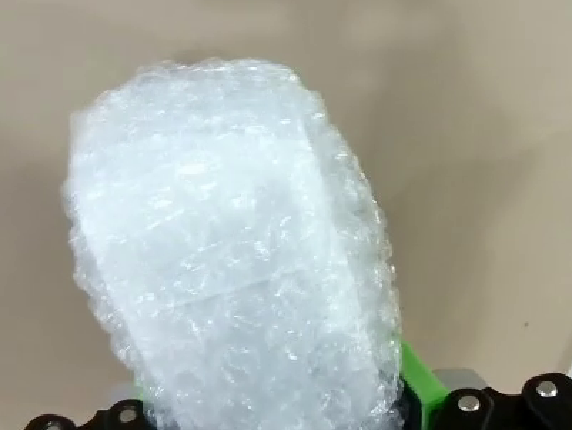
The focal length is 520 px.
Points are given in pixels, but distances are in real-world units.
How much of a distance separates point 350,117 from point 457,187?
49mm

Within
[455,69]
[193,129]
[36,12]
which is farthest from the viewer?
[455,69]

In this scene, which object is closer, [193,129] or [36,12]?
[193,129]

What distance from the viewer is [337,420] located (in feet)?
0.347

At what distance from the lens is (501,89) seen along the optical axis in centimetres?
17.3

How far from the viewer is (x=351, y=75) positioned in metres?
0.165

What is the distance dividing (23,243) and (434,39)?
0.160m

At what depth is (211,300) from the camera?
0.314 feet

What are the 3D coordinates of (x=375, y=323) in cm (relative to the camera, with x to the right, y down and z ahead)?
(1.8, 2.2, 10.4)

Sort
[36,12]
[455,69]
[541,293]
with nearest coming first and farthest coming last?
1. [36,12]
2. [455,69]
3. [541,293]

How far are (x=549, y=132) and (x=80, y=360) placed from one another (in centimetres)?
20.1

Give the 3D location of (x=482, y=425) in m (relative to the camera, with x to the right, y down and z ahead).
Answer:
(0.040, 0.042, 0.094)

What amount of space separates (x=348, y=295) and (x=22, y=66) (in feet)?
0.419

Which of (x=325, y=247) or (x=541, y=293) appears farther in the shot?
(x=541, y=293)

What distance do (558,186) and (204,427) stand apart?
162 millimetres

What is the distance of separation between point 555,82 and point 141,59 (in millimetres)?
150

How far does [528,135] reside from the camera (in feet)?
0.590

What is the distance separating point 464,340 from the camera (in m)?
0.203

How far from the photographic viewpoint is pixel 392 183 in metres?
0.179

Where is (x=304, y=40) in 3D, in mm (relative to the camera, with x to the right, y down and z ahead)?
(6, -56, 160)

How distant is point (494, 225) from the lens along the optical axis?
0.620 ft

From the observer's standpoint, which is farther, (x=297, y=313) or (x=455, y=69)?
(x=455, y=69)

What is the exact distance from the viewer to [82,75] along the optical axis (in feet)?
0.505
